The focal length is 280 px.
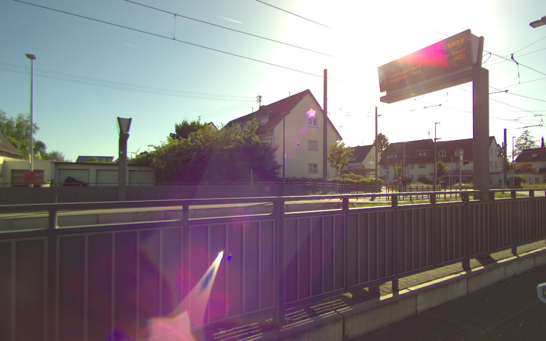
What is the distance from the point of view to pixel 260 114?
117ft

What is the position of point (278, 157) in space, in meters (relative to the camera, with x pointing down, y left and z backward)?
(-1.44, -0.65, -32.45)

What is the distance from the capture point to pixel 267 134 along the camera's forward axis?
33.7 m

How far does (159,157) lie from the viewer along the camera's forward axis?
927 inches

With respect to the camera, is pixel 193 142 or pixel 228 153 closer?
pixel 193 142

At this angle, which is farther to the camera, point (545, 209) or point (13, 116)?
point (13, 116)

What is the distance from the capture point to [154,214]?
382 inches

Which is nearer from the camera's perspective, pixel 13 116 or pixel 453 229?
pixel 453 229

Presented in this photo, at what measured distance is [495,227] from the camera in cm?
417

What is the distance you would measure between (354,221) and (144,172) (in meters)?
26.1

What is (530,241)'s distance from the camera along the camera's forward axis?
504 centimetres

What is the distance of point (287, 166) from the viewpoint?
3316cm

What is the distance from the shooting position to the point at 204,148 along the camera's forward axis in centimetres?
2308

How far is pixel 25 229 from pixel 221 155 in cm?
1661

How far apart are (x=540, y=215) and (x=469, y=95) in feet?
9.00

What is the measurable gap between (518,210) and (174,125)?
43127 millimetres

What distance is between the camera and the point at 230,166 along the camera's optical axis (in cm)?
2567

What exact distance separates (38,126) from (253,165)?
46.8m

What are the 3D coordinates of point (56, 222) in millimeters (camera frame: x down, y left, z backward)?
(1453, 6344, -8371)

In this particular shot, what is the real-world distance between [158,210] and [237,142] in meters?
11.6

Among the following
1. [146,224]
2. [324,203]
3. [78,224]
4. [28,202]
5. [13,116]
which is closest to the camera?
[146,224]

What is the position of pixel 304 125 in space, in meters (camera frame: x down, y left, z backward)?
(-5.29, -3.85, -34.77)

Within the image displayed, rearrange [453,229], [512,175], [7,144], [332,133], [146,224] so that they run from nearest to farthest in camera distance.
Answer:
[453,229] → [146,224] → [7,144] → [332,133] → [512,175]
